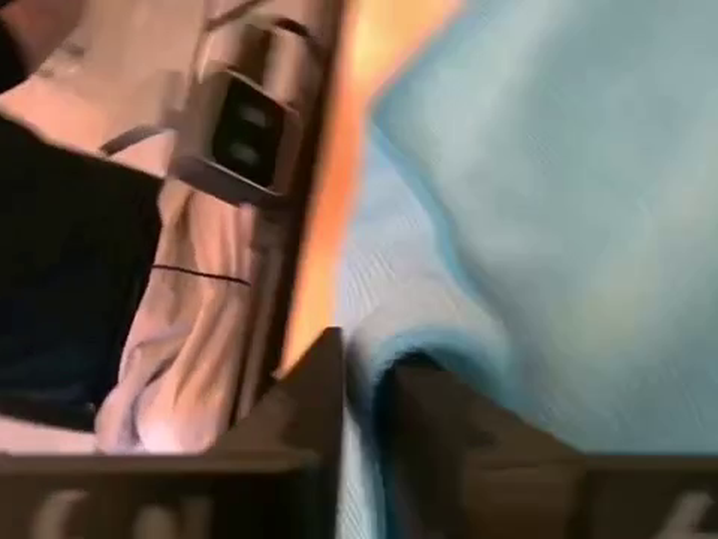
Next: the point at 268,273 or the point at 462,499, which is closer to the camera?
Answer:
Closer: the point at 462,499
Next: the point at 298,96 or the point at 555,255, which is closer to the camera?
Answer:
Closer: the point at 555,255
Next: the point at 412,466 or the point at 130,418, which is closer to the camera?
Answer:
Closer: the point at 412,466
